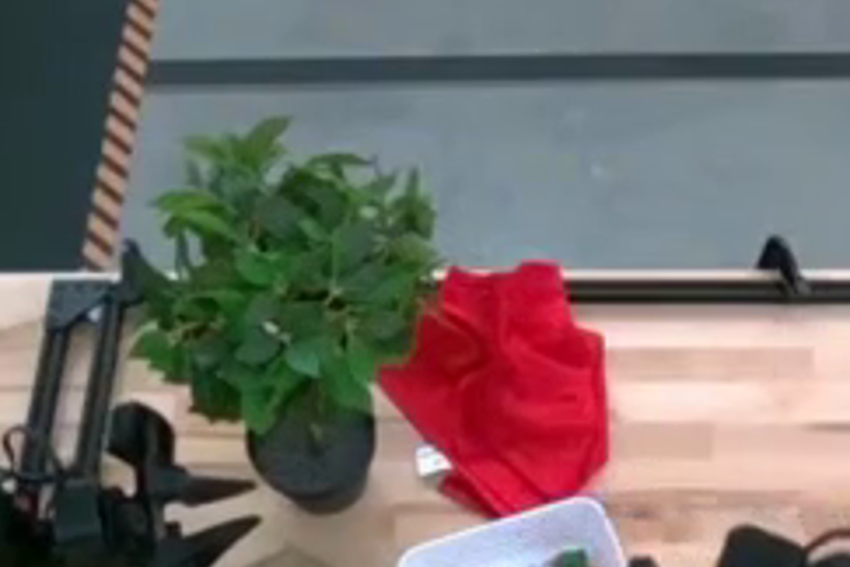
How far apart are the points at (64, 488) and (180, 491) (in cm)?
8.4
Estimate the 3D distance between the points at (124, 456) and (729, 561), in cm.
45.6
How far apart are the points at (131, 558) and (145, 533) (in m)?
0.02
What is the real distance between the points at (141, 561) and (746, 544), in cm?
43.8
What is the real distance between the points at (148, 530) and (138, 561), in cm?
3.3
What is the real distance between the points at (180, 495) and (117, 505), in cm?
4.6
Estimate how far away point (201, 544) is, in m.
0.82
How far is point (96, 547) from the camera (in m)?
0.78
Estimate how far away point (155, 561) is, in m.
0.81
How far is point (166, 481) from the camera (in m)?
0.82
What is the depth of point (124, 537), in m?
0.82
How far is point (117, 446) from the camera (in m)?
0.83
